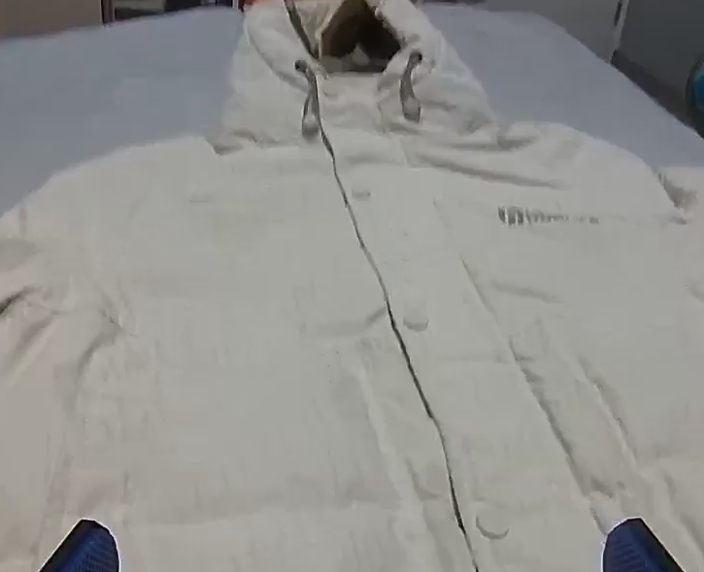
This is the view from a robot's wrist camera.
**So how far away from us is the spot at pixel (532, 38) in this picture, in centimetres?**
about 92.3cm

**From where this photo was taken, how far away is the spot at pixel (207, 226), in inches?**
about 13.9in

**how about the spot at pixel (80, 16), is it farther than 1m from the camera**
yep

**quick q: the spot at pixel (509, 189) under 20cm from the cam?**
nope

